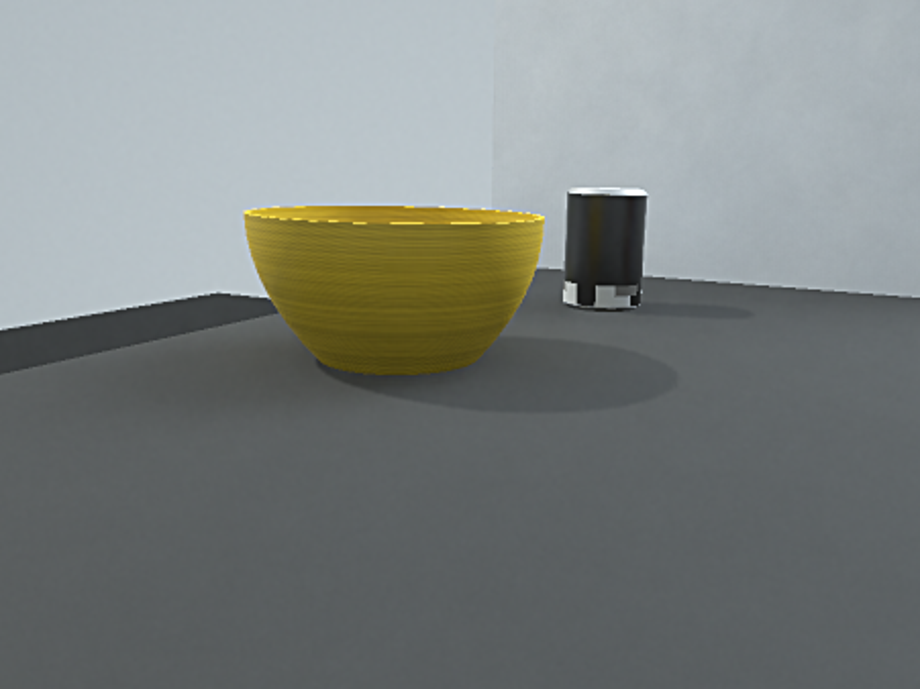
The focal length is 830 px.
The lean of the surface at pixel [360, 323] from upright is 28°.
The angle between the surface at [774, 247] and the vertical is 0°.
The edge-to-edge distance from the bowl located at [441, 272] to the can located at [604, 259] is 15.1 cm.
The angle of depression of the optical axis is 12°.
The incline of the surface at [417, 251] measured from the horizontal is 82°.
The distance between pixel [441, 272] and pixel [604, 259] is 30.9 cm.
